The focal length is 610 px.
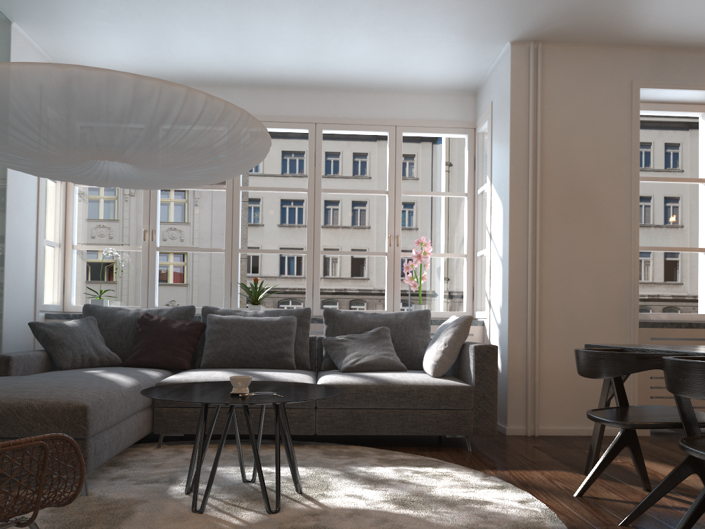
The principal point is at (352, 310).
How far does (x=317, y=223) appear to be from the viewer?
519cm

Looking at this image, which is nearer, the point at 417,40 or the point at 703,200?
the point at 417,40

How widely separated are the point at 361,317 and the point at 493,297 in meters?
1.03

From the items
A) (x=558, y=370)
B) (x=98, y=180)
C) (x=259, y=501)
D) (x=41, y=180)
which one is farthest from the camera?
(x=41, y=180)

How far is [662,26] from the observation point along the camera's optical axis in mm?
4083

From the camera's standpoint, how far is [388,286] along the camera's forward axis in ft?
17.1

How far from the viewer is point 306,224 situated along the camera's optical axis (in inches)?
2374

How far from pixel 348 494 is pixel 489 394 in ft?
4.46

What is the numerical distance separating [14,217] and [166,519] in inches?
115

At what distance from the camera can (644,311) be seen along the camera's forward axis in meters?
47.3

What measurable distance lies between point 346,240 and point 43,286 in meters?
30.9

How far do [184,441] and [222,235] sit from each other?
191 ft

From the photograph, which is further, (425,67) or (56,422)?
(425,67)

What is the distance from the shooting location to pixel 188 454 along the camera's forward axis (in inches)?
136

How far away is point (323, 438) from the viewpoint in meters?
4.05

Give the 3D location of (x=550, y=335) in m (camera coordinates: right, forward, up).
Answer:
(1.40, 4.31, -0.18)

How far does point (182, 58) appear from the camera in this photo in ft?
15.4

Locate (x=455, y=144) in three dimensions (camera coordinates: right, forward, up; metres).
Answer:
(9.29, 54.98, 14.92)

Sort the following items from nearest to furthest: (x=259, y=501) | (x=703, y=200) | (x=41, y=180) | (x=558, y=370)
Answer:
(x=259, y=501), (x=558, y=370), (x=41, y=180), (x=703, y=200)

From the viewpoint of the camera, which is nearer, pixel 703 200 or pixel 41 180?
pixel 41 180

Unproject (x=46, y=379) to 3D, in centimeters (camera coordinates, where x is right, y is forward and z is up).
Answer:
(-164, 326, -37)

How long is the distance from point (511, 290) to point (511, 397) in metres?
0.76

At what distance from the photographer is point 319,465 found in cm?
321
